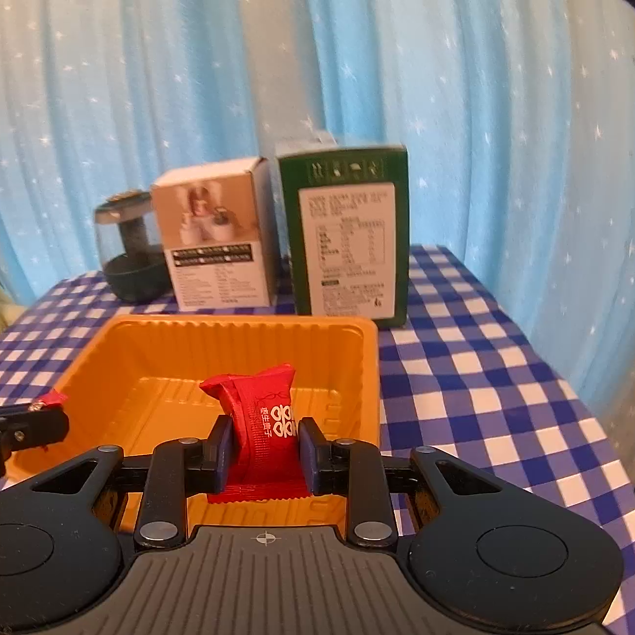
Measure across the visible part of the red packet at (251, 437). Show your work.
Actual size ≈ 4.7 cm
Opposite edges: (243, 375), (259, 499)
Size in the image = sqrt((259 - 243)^2 + (499 - 375)^2) = 125 px
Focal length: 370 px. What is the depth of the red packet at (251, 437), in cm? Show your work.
Depth = focal length * actual size / size in the image = 370 * 4.7 / 125 = 13.9 cm
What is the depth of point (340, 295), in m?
0.384
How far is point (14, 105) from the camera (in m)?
0.744
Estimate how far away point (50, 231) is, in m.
0.974
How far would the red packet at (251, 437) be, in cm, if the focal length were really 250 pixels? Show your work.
Depth = focal length * actual size / size in the image = 250 * 4.7 / 125 = 9.4 cm
